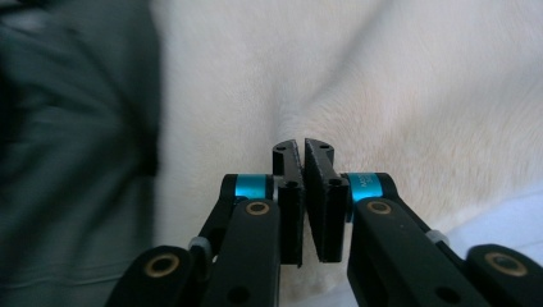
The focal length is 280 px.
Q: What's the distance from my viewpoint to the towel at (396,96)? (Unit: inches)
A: The distance between the lens and the towel at (396,96) is 6.4 in.
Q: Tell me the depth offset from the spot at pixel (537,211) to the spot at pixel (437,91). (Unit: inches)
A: Depth-wise, the spot at pixel (437,91) exceeds the spot at pixel (537,211) by 1.4 in.
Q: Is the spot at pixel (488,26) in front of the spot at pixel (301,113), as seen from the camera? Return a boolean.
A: False
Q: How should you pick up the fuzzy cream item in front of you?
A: Gently pinch a raised fold
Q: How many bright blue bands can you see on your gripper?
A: There are two bright blue bands on my gripper.
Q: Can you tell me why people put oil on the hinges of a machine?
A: Oil reduces friction so the hinges move smoothly and wear out more slowly.
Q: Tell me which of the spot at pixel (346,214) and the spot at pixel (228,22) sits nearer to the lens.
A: Measured from the camera, the closer of the spot at pixel (346,214) and the spot at pixel (228,22) is the spot at pixel (346,214).
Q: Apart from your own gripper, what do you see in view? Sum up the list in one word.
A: Fabrics
